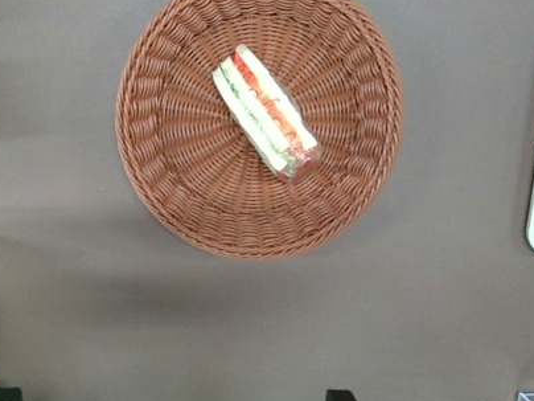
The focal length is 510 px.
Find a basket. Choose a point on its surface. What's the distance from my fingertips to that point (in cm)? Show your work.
Where the fingertips would meet: at (178, 397), depth ≈ 16.3 cm
Basket: at (196, 172), depth ≈ 58.6 cm
Ahead = object depth - fingertip depth = 58.6 - 16.3 = 42.3 cm
Right of the fingertips ≈ -1.1 cm
Down from the fingertips ≈ -12.1 cm
Straight-line distance = √(ahead² + right² + down²) = √(42.3² + (-1.1)² + (-12.1)²) = 44.0 cm
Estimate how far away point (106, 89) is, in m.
0.573
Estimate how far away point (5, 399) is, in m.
0.137
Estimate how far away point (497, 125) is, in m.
0.573
